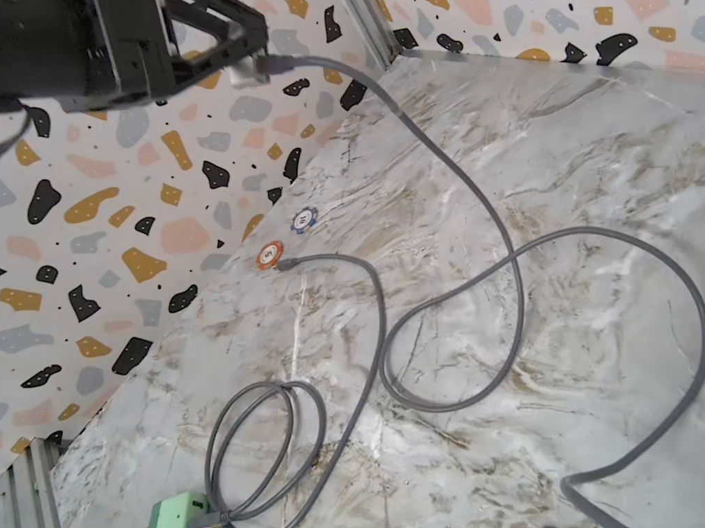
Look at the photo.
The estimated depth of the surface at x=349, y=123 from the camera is 68.9 cm.
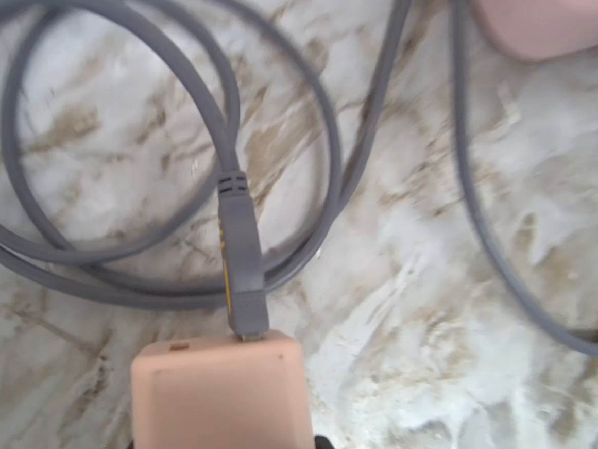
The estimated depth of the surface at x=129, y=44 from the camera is 13.4 cm.
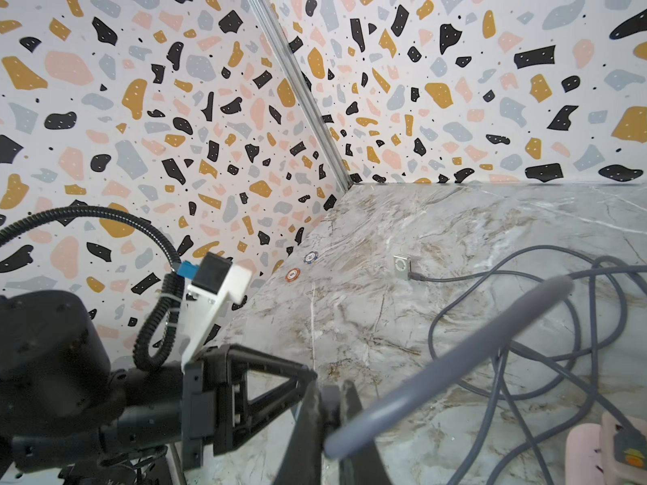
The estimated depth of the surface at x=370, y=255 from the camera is 58.1 cm.
